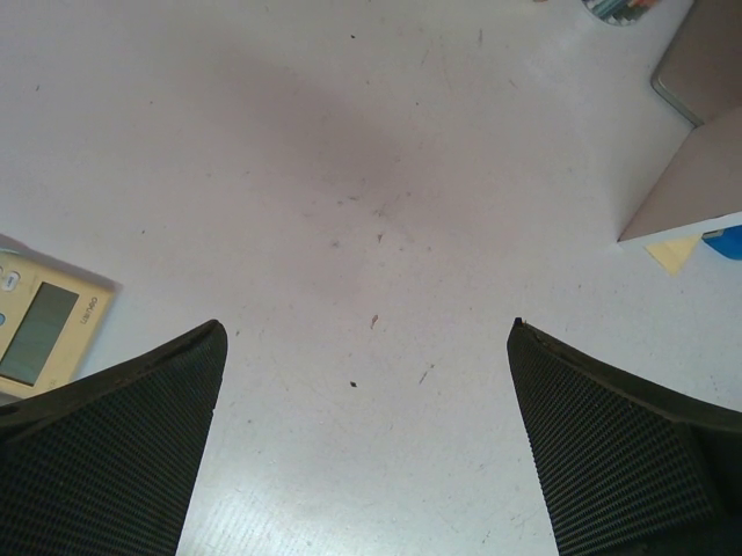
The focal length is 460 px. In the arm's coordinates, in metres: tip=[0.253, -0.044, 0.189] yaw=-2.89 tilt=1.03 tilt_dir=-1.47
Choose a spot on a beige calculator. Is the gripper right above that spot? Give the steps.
Beige calculator: pixel (52, 309)
Going straight down, the gripper lands at: (305, 335)
Offset right in the image ~ -0.157 m
Offset up in the image ~ 0.016 m
Image right, in the arm's axes = (cos(yaw), sin(yaw)) = (cos(-2.89), sin(-2.89)) = (-0.969, -0.249)
Image up, in the arm's axes = (-sin(yaw), cos(yaw)) = (0.249, -0.969)
Move = offset right * image right + offset up * image up = -0.157 * (-0.969, -0.249) + 0.016 * (0.249, -0.969) = (0.156, 0.024) m
Goal = tip + move = (0.253, -0.044) + (0.156, 0.024) = (0.409, -0.020) m
Length of the move = sqrt(0.156**2 + 0.024**2) = 0.158 m
Lined up (within 0.02 m)? 0.158 >= 0.02, so no
